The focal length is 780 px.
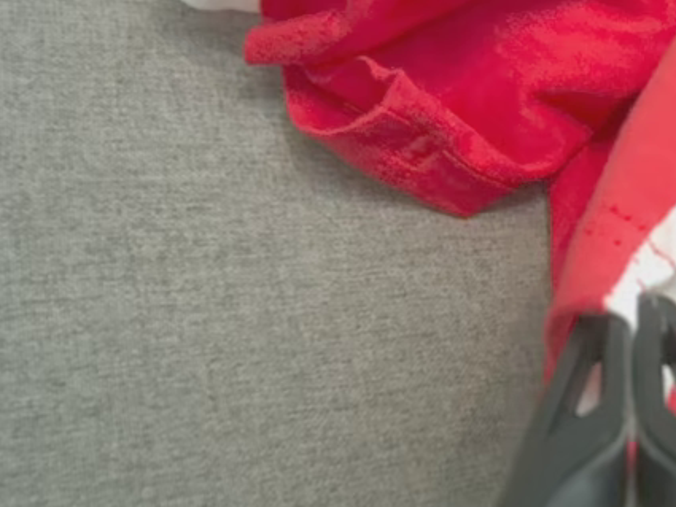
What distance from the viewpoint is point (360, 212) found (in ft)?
0.593

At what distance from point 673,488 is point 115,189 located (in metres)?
0.133

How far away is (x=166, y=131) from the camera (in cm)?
18.2

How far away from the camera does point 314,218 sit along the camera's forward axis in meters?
0.178

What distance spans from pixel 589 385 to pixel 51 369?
0.105 meters

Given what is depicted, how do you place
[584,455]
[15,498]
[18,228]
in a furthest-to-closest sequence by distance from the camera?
[18,228], [15,498], [584,455]

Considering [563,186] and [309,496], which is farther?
[563,186]

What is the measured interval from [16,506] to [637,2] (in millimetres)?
165

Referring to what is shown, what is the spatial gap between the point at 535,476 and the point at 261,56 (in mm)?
130

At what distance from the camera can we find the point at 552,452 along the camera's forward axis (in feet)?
0.234

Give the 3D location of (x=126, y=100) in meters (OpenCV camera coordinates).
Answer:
(-0.041, -0.032, 0.184)

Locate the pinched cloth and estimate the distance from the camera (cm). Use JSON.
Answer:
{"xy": [574, 18], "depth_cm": 18.4}

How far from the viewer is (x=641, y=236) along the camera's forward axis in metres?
0.094

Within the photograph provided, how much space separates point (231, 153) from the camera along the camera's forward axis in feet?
0.598

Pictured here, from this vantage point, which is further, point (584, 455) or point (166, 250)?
point (166, 250)

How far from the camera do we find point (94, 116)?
181 mm

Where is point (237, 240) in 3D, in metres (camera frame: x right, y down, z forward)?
(-0.019, -0.003, 0.173)

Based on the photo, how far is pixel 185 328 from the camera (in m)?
0.163
